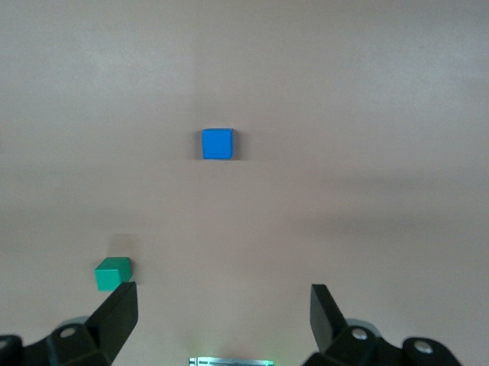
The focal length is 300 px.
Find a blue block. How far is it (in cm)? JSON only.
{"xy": [216, 139], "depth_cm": 50.2}
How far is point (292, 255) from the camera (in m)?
0.608
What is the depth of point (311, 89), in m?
0.524
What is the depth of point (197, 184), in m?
0.574
